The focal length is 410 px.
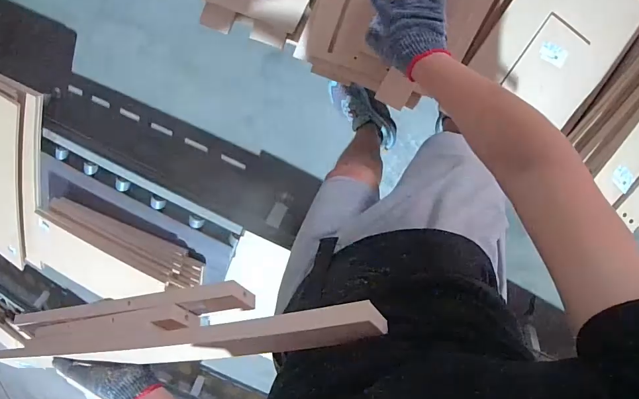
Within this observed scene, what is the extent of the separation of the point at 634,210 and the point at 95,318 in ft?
3.205

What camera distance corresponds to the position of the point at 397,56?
0.548 meters

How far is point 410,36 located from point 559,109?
18.49 inches

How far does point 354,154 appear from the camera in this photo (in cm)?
110.9

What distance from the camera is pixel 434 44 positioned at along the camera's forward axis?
1.719ft

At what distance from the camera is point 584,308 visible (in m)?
0.222

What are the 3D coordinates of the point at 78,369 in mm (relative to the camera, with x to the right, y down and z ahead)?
(-328, 211, 438)

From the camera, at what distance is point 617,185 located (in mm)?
672

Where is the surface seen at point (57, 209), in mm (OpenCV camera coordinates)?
(-1043, 0, 1374)

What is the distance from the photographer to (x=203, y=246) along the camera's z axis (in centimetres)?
139.1

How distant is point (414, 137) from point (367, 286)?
1.087 metres

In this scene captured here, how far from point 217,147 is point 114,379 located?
47.15 inches

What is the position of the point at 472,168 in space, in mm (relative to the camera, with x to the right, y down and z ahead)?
(229, -50, 586)

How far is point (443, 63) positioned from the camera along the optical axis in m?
0.475

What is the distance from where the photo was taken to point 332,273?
0.491 meters

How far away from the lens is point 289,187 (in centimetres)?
155.3
